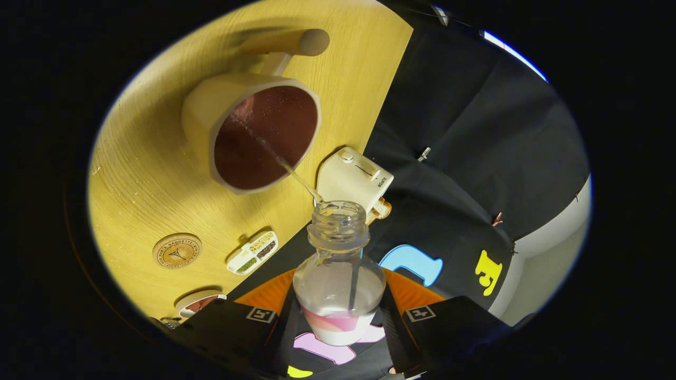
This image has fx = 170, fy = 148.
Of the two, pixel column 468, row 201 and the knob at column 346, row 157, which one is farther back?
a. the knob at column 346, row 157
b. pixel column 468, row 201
b.
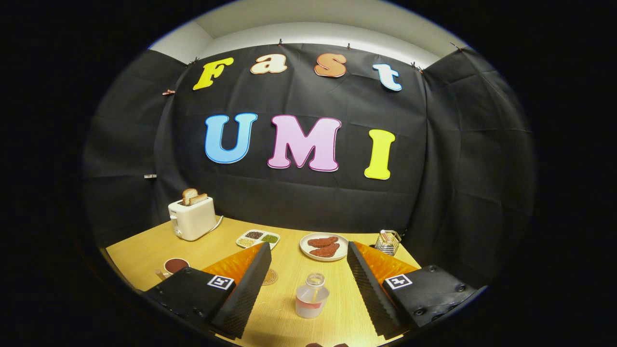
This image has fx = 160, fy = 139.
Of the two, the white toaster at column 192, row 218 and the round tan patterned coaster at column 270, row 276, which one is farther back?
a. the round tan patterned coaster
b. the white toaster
b.
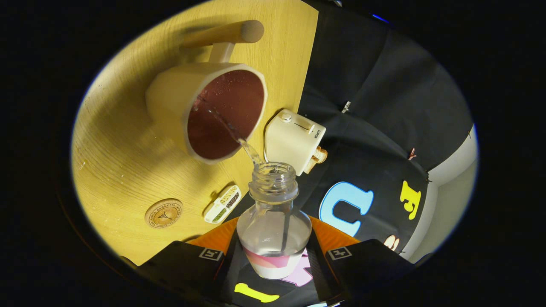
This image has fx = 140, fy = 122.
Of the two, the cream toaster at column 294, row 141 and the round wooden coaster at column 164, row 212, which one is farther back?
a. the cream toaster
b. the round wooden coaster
a.
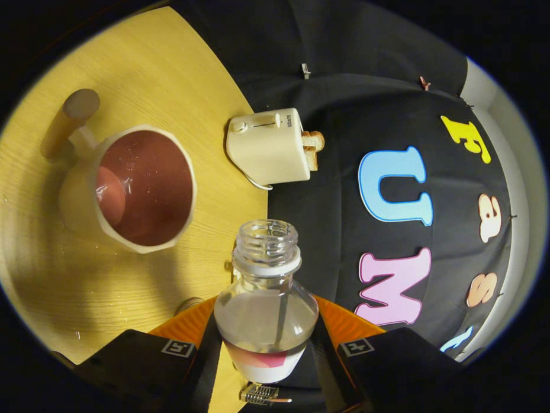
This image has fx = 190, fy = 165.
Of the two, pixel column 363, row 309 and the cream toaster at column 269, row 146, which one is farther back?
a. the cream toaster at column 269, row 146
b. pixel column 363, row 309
b.
